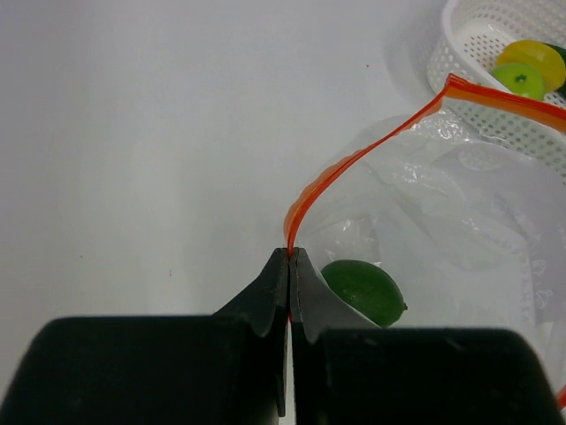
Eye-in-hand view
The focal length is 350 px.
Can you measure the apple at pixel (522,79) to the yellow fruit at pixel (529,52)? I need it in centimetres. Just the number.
8.7
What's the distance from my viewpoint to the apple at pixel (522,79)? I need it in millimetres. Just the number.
406
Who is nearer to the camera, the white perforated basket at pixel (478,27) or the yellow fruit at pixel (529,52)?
yellow fruit
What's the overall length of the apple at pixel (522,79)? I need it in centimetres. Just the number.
6.5
